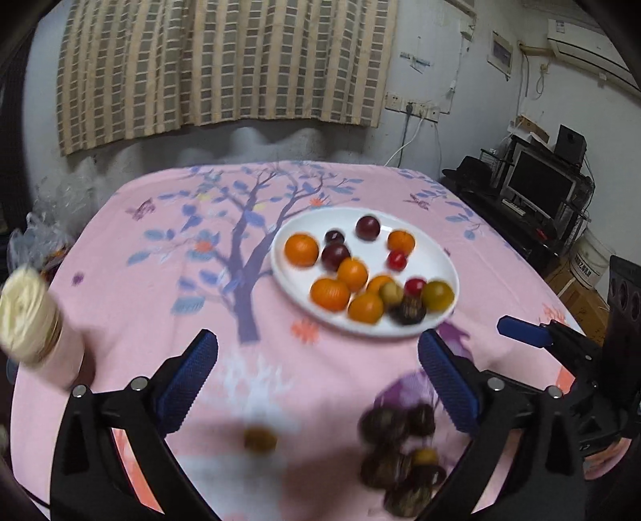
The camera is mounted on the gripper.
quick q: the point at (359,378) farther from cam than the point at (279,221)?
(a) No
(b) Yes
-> (a) No
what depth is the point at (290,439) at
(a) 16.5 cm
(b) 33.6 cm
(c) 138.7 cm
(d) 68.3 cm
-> (a) 16.5 cm
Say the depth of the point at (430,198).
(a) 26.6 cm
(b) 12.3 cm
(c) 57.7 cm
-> (c) 57.7 cm
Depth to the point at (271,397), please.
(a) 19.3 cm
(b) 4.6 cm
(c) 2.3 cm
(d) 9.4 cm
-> (a) 19.3 cm
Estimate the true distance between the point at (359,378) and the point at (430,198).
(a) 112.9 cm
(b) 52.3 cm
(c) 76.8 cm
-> (b) 52.3 cm
